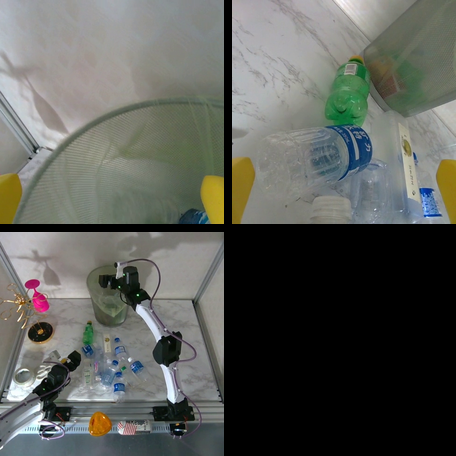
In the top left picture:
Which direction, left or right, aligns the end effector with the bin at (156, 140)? From what I can see, right.
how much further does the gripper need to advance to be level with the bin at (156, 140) The bin at (156, 140): 0.15m.
